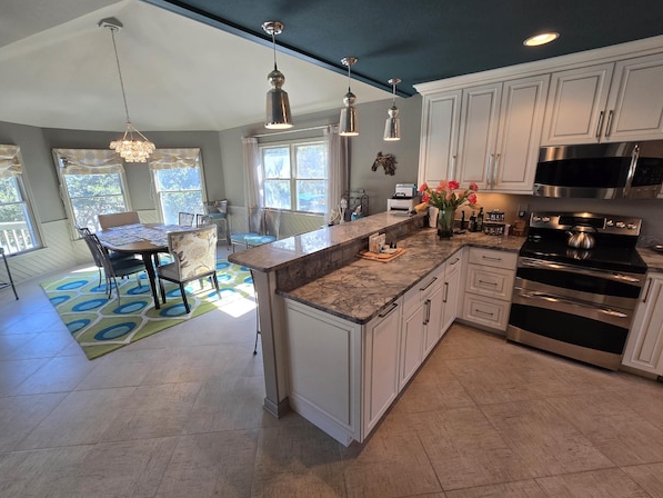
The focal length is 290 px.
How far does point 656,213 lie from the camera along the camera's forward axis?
248 cm

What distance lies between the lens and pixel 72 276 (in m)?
4.65

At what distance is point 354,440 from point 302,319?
808 millimetres

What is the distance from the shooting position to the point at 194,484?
1550mm

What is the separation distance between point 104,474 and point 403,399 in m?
1.87

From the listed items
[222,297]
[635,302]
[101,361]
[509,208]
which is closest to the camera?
[635,302]

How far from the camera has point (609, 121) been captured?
2.30 m

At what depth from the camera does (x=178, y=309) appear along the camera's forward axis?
3468 millimetres

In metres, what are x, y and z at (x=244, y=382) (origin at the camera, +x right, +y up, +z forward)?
(-0.69, -1.06, 2.29)

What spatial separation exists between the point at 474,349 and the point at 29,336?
4439mm

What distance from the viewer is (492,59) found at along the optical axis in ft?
7.79

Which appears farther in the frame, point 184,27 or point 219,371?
point 184,27

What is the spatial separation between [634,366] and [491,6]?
8.97 feet

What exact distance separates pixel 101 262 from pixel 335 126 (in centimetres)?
364

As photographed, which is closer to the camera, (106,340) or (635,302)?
(635,302)

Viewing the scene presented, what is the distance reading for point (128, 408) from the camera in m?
2.04

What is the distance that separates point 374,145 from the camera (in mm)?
4086

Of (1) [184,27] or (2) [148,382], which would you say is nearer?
(2) [148,382]

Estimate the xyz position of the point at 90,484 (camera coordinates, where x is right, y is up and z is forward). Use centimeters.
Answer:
(-131, -127, 154)

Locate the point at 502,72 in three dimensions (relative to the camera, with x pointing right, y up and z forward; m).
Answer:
(1.48, 1.53, 2.60)

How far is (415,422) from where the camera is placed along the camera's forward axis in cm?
192

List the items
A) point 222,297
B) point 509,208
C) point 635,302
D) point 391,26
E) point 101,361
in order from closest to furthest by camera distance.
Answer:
point 391,26
point 635,302
point 101,361
point 509,208
point 222,297

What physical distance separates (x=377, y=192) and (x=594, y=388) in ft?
9.89
